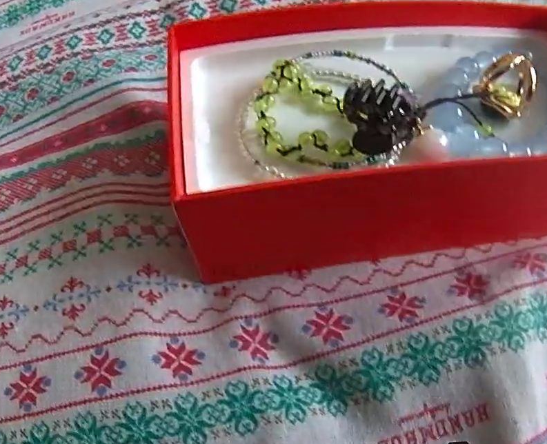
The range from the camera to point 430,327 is 17.1cm.
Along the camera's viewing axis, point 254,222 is 16.3cm out.
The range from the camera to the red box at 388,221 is 17.3cm.
